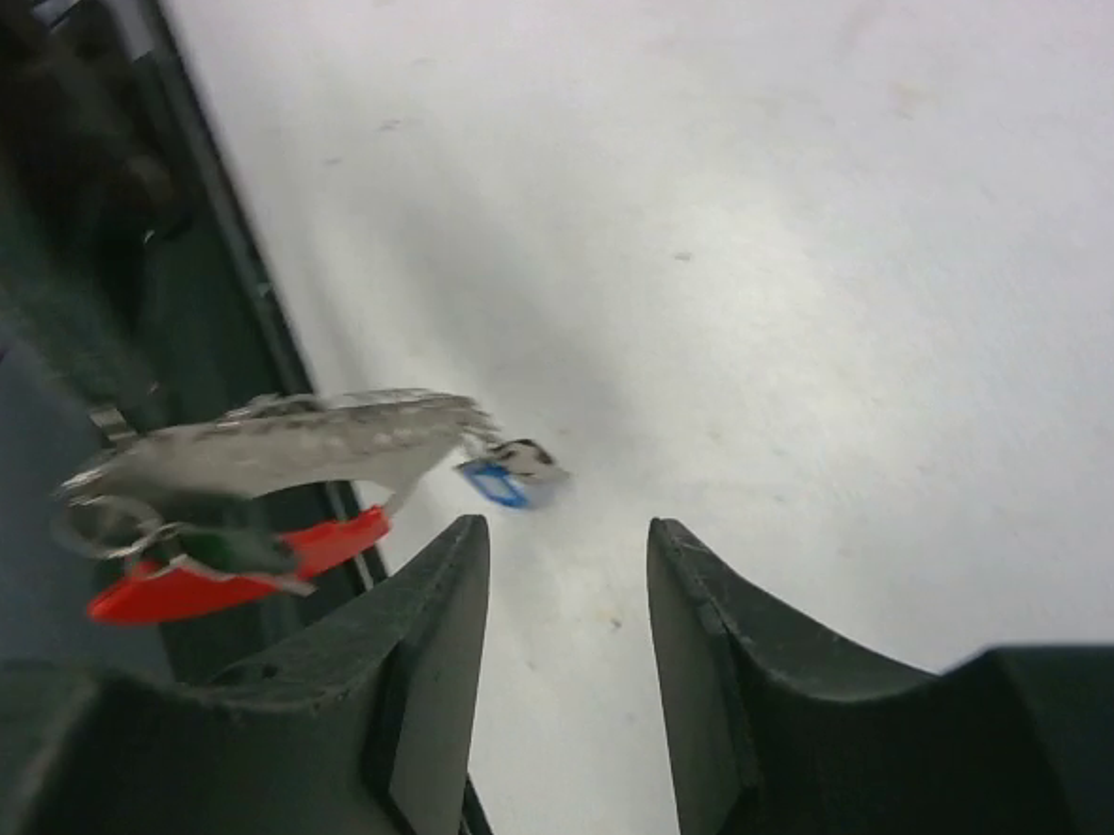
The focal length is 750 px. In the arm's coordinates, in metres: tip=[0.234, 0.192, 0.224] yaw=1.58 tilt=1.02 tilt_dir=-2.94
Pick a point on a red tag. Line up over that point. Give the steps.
Red tag: at (176, 596)
Going straight down, the gripper lands at: (703, 530)
Offset right in the picture ≈ -0.134 m
Offset up in the picture ≈ -0.021 m
Picture right, in the arm's axes = (cos(yaw), sin(yaw)) = (cos(1.58), sin(1.58)) = (-0.009, 1.000)
Picture up, in the arm's axes = (-sin(yaw), cos(yaw)) = (-1.000, -0.009)
Move = offset right * picture right + offset up * picture up = -0.134 * (-0.009, 1.000) + (-0.021) * (-1.000, -0.009) = (0.022, -0.134) m
Target = tip + move = (0.234, 0.192) + (0.022, -0.134) = (0.256, 0.058) m
Distance to move = sqrt(0.022^2 + (-0.134)^2) = 0.136 m
Lined up before moving (within 0.02 m)? 0.136 >= 0.02, so no
